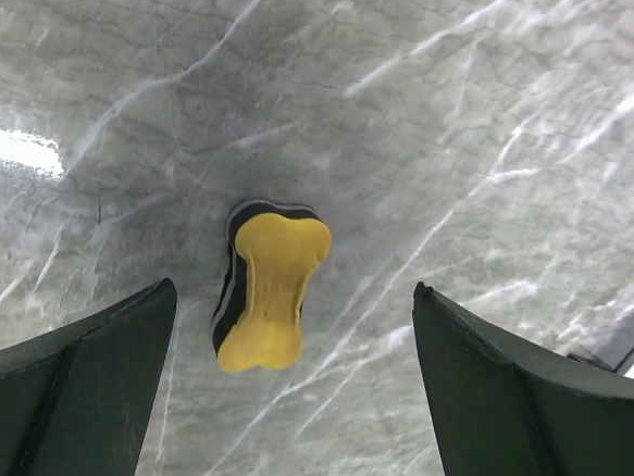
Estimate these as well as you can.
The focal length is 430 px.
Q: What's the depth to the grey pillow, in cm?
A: grey pillow not visible
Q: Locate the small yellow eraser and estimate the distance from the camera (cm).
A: x=269, y=295, 16.4 centimetres
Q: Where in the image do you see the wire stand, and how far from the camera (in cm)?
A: no wire stand visible
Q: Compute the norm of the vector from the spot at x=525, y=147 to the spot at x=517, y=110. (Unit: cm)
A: 2.0
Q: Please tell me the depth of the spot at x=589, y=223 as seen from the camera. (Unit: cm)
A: 23.6
